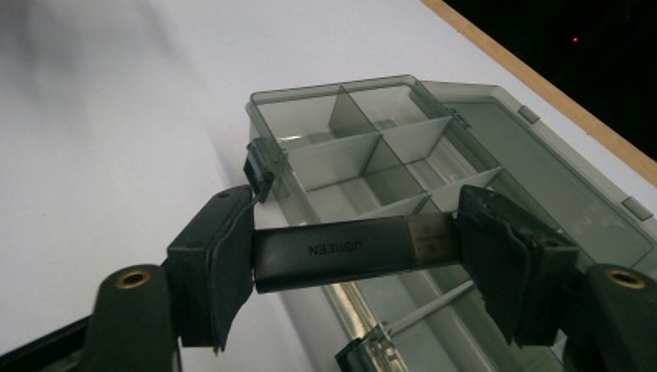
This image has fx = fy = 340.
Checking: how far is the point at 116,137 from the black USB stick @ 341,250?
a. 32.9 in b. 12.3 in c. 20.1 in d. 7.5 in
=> d. 7.5 in
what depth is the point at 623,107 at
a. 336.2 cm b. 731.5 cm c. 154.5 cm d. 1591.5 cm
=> c. 154.5 cm
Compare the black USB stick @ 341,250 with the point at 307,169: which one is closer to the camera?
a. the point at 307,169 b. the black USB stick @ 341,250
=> b. the black USB stick @ 341,250
